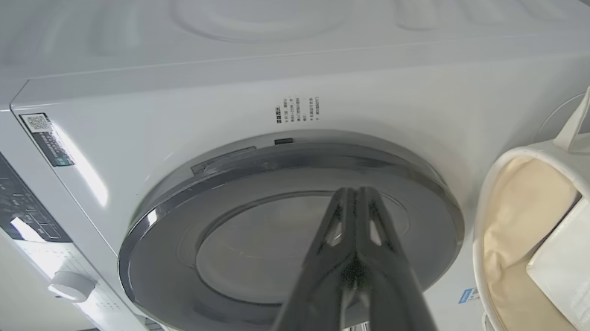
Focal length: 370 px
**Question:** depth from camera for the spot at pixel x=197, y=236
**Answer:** Close to 476 mm.

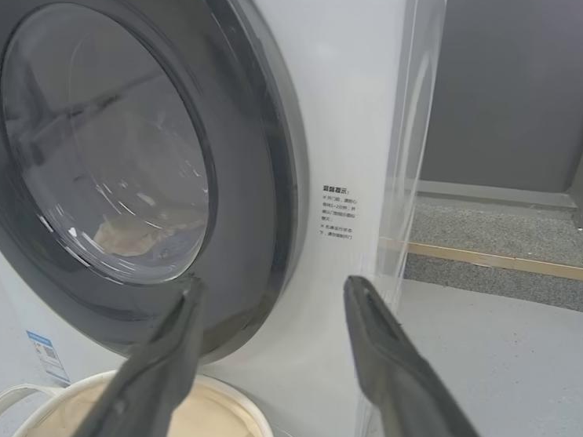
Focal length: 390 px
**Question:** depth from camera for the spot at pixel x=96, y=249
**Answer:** Close to 526 mm.

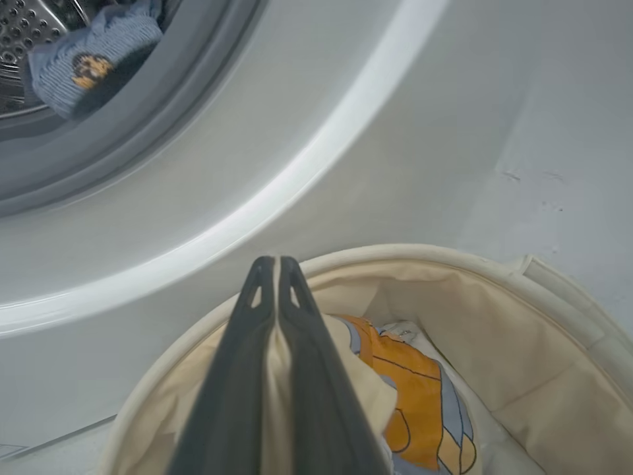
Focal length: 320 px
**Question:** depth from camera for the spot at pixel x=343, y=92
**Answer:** Close to 181 mm.

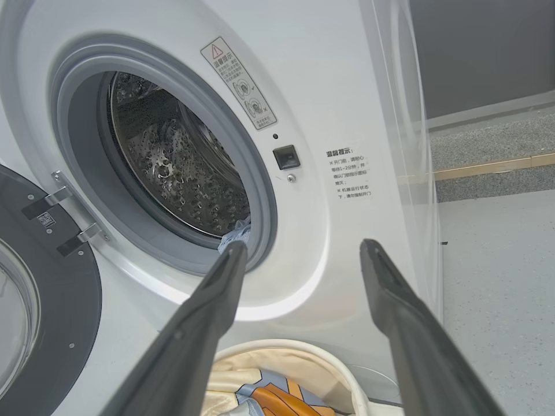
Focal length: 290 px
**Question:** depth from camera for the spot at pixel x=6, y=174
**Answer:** Close to 427 mm.

